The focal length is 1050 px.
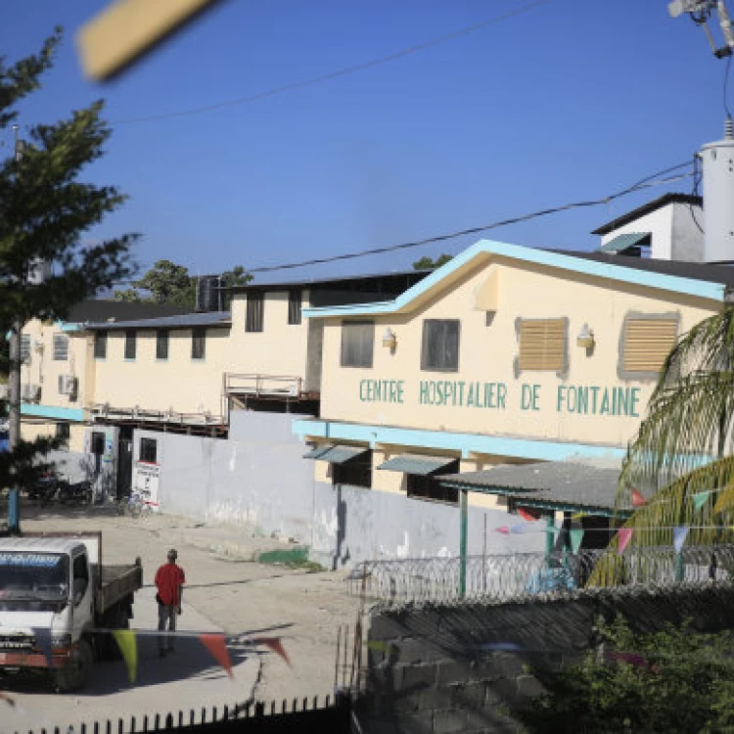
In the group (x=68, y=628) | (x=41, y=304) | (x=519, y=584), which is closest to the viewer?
(x=41, y=304)

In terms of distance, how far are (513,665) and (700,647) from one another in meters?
1.86

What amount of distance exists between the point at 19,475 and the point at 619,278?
14.3 metres

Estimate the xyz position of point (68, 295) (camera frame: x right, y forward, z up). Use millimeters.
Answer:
(-1985, 6996, 478)

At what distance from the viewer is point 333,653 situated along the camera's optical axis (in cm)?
1720

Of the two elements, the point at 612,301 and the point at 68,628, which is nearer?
the point at 68,628

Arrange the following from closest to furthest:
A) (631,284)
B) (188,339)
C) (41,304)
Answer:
(41,304) < (631,284) < (188,339)

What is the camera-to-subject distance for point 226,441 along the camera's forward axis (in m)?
31.9

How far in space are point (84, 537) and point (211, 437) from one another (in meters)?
17.5

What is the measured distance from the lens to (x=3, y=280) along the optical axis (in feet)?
22.9

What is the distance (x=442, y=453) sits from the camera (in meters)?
23.0

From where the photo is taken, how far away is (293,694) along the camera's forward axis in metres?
14.4

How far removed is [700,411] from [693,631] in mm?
2407

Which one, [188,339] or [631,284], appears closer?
[631,284]

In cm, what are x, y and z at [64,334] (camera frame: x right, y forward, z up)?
(-1278, 4447, 138)

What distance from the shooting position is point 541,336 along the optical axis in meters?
21.3

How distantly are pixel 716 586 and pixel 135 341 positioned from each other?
1248 inches

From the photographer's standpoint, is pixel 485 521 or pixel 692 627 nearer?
pixel 692 627

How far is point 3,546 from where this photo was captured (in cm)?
1467

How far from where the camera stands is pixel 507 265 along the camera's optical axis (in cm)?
2205

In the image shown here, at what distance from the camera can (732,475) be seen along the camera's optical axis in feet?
34.2

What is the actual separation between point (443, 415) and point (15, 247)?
1728 centimetres

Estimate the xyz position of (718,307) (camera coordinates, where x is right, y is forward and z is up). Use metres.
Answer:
(6.08, 18.20, 1.02)
